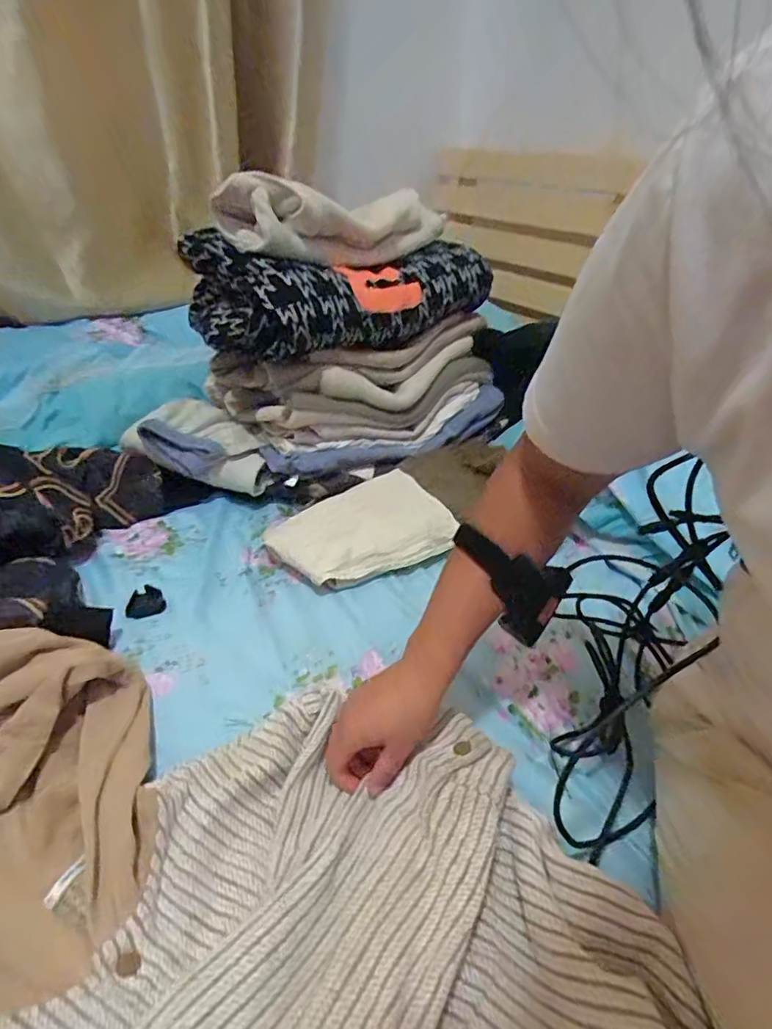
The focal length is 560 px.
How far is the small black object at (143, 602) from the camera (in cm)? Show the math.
Endpoints: (126, 605), (166, 605)
True size ≈ 4.5 cm
Size in pixels = 166 - 126 = 40 px
Depth = focal length × true size / size in pixels = 560 × 4.5 / 40 = 63.0 cm
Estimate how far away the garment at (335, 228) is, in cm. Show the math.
Endpoints: (211, 209), (441, 236)
True size ≈ 31.5 cm
Size in pixels = √((441 - 211)² + (236 - 209)²) = 232 px
Depth = focal length × true size / size in pixels = 560 × 31.5 / 232 = 76.0 cm
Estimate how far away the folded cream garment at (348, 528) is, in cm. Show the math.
Endpoints: (286, 566), (440, 501)
True size ≈ 20.8 cm
Size in pixels = √((440 - 286)² + (566 - 501)²) = 167 px
Depth = focal length × true size / size in pixels = 560 × 20.8 / 167 = 69.7 cm
